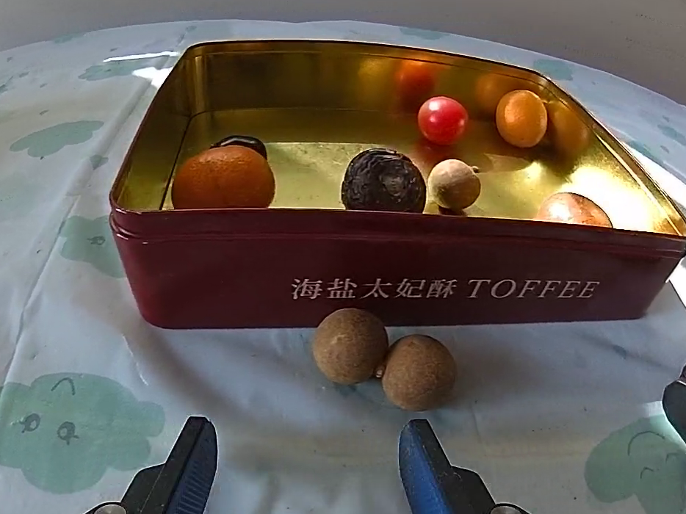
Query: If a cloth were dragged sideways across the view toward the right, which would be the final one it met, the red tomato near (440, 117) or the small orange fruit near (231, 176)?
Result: The red tomato
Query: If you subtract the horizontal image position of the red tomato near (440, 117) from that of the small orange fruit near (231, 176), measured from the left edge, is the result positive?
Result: No
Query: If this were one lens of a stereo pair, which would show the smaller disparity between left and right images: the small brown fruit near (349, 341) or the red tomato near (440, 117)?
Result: The red tomato
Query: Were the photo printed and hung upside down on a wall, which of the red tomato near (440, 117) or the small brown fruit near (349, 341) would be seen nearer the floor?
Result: The red tomato
